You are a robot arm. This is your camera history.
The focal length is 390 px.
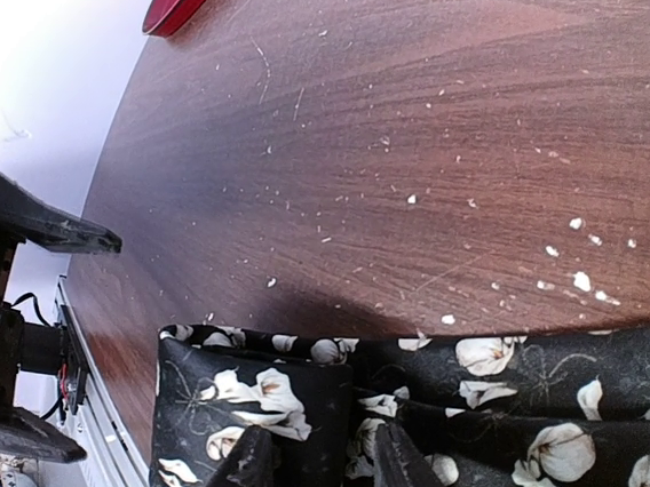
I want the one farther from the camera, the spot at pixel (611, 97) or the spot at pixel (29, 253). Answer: spot at pixel (29, 253)
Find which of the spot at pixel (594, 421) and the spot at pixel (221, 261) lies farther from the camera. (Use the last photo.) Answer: spot at pixel (221, 261)
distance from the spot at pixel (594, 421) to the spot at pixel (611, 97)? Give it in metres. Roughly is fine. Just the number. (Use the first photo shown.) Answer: 0.09
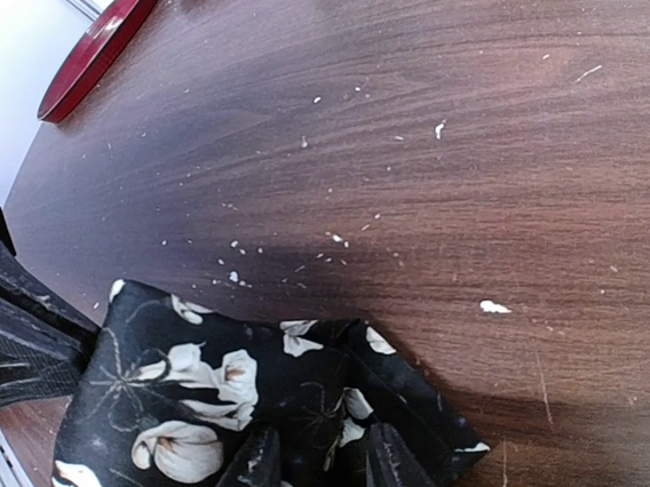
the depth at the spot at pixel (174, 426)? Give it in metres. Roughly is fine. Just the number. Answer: 0.07
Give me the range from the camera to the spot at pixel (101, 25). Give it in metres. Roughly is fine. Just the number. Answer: 0.56
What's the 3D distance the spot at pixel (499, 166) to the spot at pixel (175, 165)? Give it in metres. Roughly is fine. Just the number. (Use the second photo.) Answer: 0.18
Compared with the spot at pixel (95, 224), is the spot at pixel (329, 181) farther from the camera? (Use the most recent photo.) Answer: Nope.
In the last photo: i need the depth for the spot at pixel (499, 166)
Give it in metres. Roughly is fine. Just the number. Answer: 0.12
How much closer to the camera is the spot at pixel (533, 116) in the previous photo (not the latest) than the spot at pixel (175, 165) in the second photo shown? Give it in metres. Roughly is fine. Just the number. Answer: 0.12
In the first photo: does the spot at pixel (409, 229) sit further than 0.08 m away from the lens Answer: Yep.
